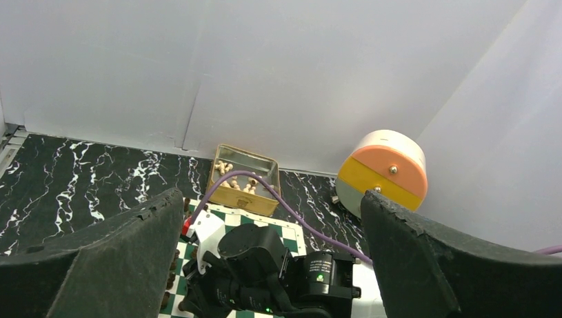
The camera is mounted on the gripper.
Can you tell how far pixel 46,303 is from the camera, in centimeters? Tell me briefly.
The estimated depth of pixel 46,303 from the camera is 6.0 centimeters.

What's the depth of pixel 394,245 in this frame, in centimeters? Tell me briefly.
In camera coordinates, pixel 394,245 has a depth of 10.7 centimeters.

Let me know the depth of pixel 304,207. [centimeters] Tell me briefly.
In camera coordinates, pixel 304,207 has a depth of 85.7 centimeters.

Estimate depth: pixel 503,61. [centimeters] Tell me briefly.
The camera is separated from pixel 503,61 by 85.5 centimeters.

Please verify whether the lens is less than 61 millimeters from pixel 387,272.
No

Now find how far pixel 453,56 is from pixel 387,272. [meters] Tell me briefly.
Measured point to point, pixel 387,272 and pixel 453,56 are 0.991 meters apart.

